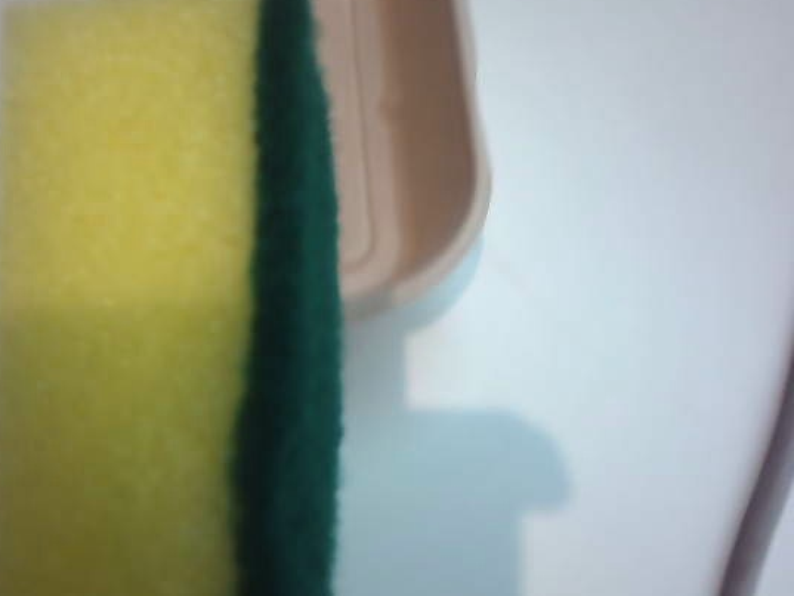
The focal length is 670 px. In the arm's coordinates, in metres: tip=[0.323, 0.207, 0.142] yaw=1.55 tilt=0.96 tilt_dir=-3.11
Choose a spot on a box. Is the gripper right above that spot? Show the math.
Box: pixel (417, 151)
Going straight down, the gripper lands at: (328, 571)
Gap right in the picture ~ 0.029 m
Gap up in the picture ~ 0.136 m
Picture right, in the arm's axes = (cos(yaw), sin(yaw)) = (cos(1.55), sin(1.55)) = (0.021, 1.000)
Picture up, in the arm's axes = (-sin(yaw), cos(yaw)) = (-1.000, 0.021)
Move = gap right * picture right + gap up * picture up = 0.029 * (0.021, 1.000) + 0.136 * (-1.000, 0.021) = (-0.135, 0.032) m
New position = tip + move = (0.323, 0.207) + (-0.135, 0.032) = (0.188, 0.239) m
Length of the move = sqrt((-0.135)**2 + 0.032**2) = 0.139 m
Lined up (within 0.02 m)? 0.139 >= 0.02, so no
